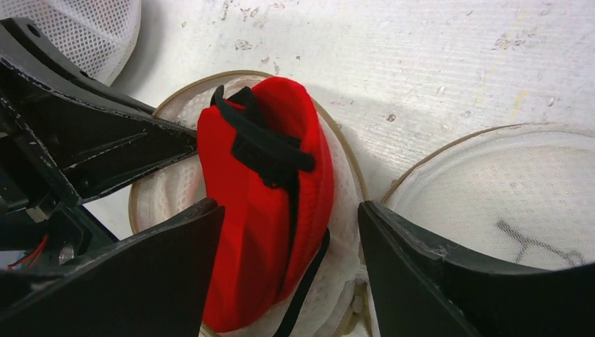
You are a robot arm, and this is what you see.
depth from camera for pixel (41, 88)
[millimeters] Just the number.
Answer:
150
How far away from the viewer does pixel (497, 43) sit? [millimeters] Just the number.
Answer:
173
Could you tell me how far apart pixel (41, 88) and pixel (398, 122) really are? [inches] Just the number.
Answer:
7.8
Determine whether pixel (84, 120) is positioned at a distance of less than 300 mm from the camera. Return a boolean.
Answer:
True
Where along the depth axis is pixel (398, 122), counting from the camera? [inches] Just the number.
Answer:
7.6
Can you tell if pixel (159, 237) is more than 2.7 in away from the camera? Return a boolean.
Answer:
True
